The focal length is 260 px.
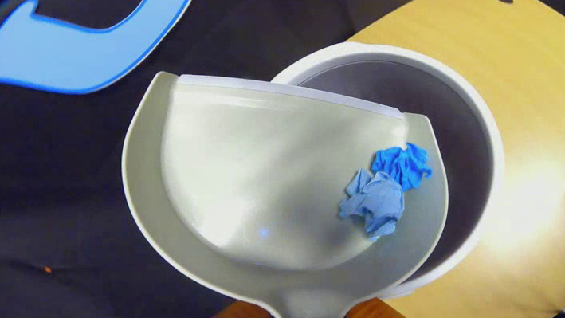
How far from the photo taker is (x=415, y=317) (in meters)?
0.270

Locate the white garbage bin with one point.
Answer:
(474, 139)

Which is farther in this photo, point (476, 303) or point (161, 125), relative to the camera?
point (476, 303)

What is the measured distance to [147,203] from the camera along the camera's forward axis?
0.119 m

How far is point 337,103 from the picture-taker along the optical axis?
16.0 centimetres

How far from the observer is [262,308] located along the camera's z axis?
0.099 meters

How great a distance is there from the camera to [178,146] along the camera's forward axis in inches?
5.75

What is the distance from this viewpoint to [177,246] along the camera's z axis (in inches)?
4.52

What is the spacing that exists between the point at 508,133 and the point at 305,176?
0.324 meters

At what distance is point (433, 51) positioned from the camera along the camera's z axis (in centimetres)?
32.2

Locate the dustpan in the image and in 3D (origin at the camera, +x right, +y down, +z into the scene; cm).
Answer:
(267, 179), at (-0.9, 1.4, 14.9)

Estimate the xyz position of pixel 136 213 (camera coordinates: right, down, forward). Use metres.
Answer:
(-0.072, 0.027, 0.107)

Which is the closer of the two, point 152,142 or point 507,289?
point 152,142

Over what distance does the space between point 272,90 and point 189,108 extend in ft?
0.173

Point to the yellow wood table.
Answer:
[562, 107]

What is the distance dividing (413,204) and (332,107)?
0.288 ft

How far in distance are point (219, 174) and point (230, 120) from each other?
0.037 metres

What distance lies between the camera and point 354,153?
6.22 inches

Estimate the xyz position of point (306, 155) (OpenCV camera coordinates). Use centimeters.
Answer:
(1.4, -0.2, 15.4)

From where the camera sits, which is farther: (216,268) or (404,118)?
(404,118)
